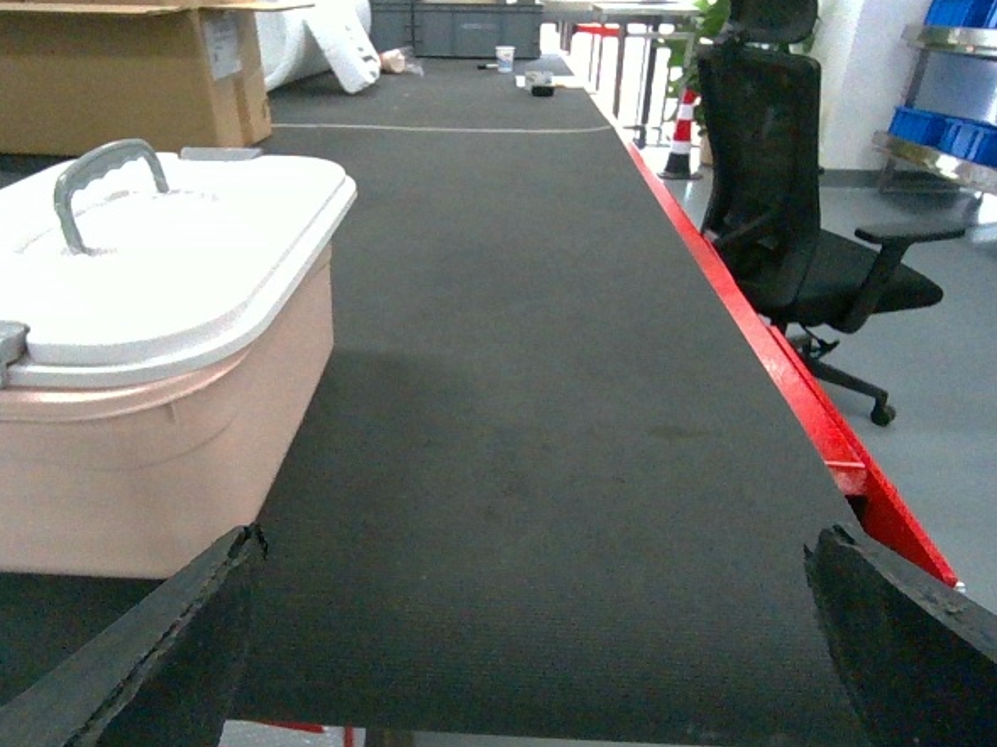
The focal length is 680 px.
please estimate depth for the grey handle seen at x=105, y=160
Give it in centimeters. Tell me briefly.
Its depth is about 40.1 cm.
side-to-side offset of the grey handle seen at x=105, y=160 from fingertips
Give it in centimeters. Tell me briefly.
Should be 23.2 cm to the left.
